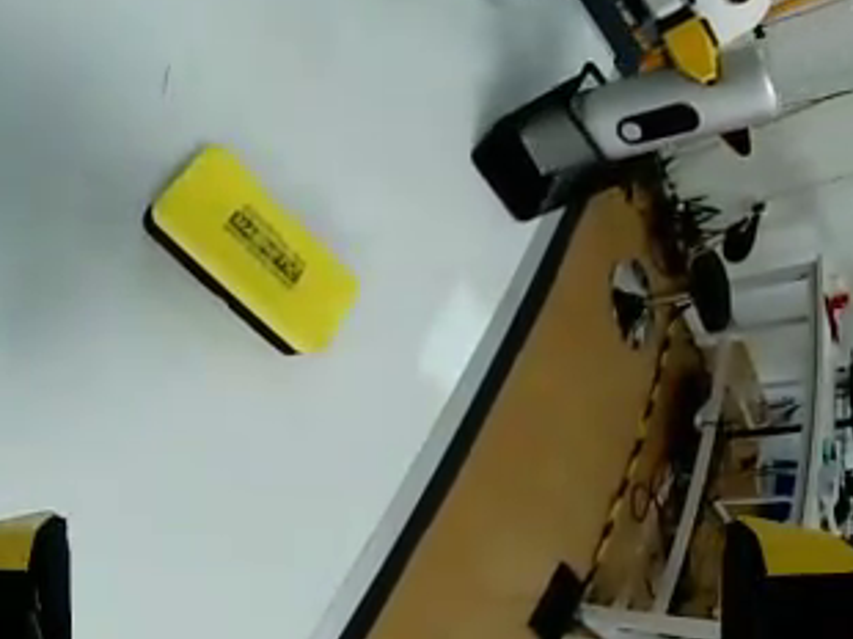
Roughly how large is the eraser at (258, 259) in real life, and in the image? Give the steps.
Real size ≈ 11.2 cm
Edge pixels: (173, 173), (334, 335)
Apparent size = √((334 - 173)² + (335 - 173)²) = 228 px
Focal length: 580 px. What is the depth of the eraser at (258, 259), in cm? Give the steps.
Depth = focal length · real size / apparent size = 580 · 11.2 / 228 = 28.5 cm
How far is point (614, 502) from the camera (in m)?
1.898
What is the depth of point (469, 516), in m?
1.436
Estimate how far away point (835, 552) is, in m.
0.066
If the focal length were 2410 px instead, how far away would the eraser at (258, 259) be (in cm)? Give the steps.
Depth = focal length · real size / apparent size = 2410 · 11.2 / 228 = 118.4 cm
